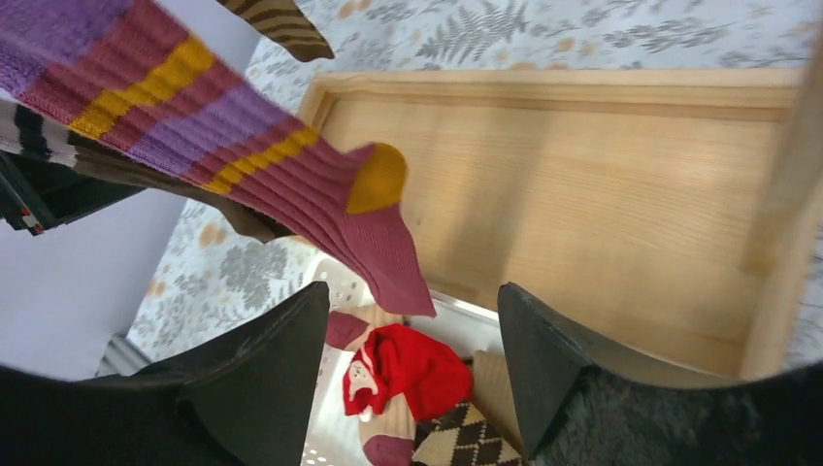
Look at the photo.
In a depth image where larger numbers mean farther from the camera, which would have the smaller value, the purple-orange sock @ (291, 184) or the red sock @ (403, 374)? The purple-orange sock.
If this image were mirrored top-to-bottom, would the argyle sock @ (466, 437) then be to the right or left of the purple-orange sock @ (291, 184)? Right.
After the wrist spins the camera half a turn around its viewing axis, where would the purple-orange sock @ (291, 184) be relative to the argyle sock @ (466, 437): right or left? Right.
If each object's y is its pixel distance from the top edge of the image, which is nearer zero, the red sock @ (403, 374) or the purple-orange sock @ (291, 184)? The purple-orange sock.
